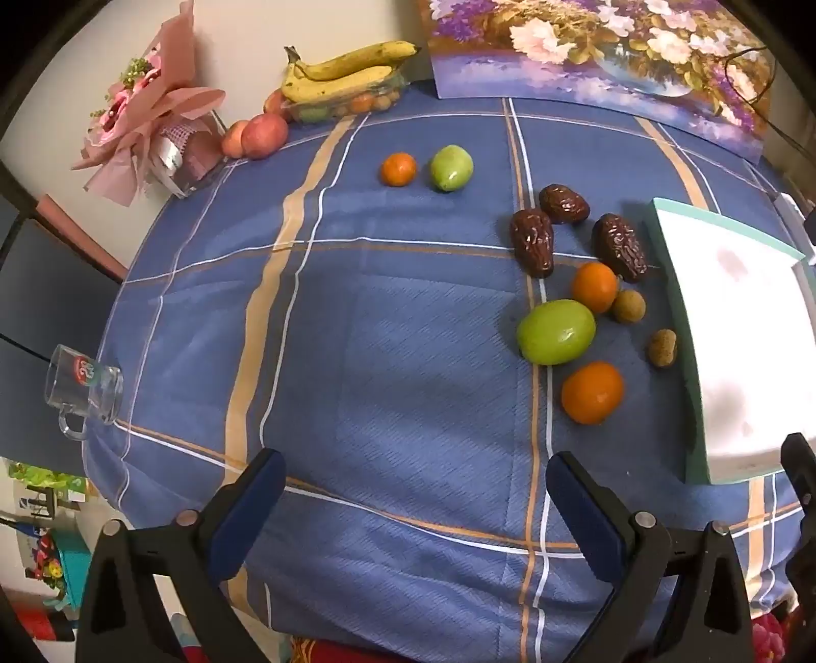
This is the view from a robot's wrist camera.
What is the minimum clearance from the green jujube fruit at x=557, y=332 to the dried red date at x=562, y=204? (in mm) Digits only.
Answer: 84
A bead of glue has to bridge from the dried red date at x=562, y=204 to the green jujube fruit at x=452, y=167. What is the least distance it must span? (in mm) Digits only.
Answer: 64
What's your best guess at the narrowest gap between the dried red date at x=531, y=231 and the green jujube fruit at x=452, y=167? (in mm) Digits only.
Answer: 63
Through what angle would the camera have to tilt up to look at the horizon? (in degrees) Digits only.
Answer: 63
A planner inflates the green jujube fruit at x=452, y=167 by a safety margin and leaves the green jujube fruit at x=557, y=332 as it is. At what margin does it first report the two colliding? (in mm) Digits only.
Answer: 138
